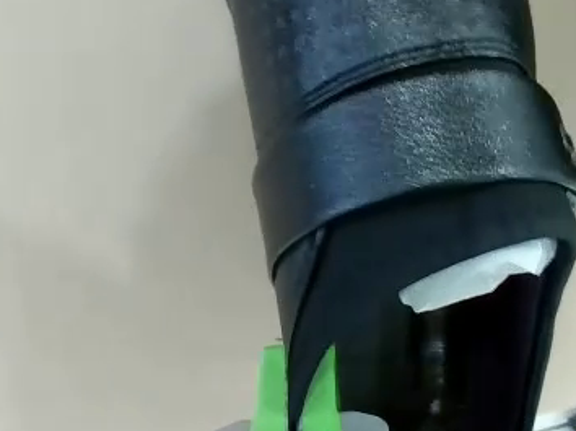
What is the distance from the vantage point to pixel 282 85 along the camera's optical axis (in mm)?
118

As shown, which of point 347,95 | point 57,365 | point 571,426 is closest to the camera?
point 347,95

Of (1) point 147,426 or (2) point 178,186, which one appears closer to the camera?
(2) point 178,186

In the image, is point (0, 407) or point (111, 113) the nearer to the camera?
point (111, 113)

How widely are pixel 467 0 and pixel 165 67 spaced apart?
0.143 meters

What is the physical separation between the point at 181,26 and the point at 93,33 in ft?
0.116

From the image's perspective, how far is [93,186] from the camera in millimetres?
241

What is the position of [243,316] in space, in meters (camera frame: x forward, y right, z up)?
(0.269, -0.021, -0.046)

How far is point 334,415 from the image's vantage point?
0.114 metres

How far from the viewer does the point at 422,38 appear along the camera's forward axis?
0.354 ft

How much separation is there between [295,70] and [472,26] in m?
0.037

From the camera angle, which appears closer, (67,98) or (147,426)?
(67,98)

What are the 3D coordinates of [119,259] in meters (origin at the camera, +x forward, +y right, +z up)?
(0.254, -0.074, -0.019)

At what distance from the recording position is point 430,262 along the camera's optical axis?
0.349ft

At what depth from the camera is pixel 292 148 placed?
11.6cm

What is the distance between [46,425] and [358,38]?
26.9 centimetres

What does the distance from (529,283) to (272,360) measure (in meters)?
0.061

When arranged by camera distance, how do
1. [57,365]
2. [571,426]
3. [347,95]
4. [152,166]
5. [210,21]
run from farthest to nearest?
1. [571,426]
2. [57,365]
3. [152,166]
4. [210,21]
5. [347,95]

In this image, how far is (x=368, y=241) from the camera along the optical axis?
0.109 meters

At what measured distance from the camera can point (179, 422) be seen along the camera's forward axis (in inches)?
11.40

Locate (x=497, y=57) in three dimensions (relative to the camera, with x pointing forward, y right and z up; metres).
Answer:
(0.110, 0.042, 0.031)

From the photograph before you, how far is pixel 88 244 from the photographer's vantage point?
0.250 meters
